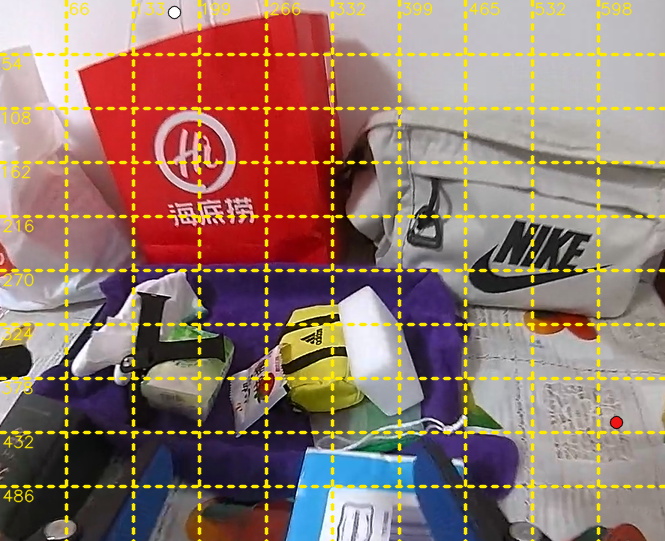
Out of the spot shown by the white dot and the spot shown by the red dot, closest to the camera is the spot shown by the red dot.
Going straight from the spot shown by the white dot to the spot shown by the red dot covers 61.2 cm.
